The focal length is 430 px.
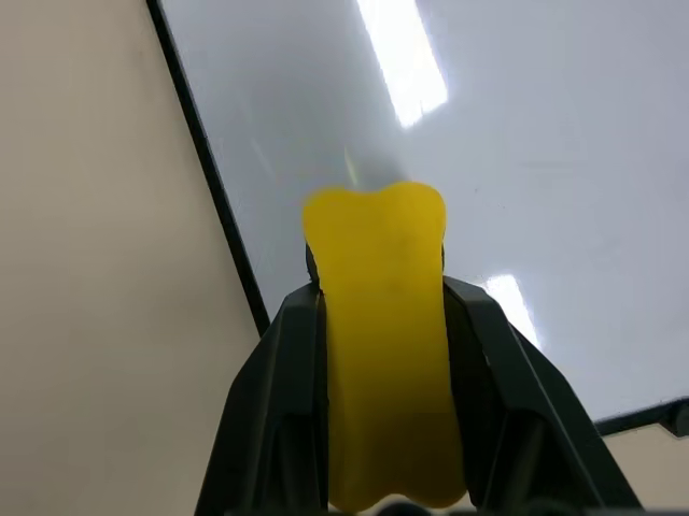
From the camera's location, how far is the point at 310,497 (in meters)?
0.064

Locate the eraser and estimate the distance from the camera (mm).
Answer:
[379,323], 79 mm

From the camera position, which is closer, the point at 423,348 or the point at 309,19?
the point at 423,348

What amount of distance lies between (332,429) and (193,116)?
9.6 centimetres

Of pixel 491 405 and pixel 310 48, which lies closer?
pixel 491 405

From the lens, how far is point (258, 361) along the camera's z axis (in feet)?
0.227

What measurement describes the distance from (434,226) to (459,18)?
0.066m

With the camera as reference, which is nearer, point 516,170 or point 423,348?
point 423,348

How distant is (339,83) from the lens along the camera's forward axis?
11.8 cm

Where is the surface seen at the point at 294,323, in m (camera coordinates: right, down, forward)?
(-0.008, 0.012, 0.075)

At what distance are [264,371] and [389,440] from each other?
0.085 feet

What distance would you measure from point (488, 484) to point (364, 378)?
2.5 centimetres

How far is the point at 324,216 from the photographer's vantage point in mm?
87

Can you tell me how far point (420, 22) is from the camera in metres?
0.114

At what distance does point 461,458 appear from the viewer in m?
0.073

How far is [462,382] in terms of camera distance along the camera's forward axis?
0.072m

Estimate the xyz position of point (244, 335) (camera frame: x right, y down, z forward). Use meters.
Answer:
(-0.027, 0.023, 0.124)

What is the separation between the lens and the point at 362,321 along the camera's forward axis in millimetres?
79
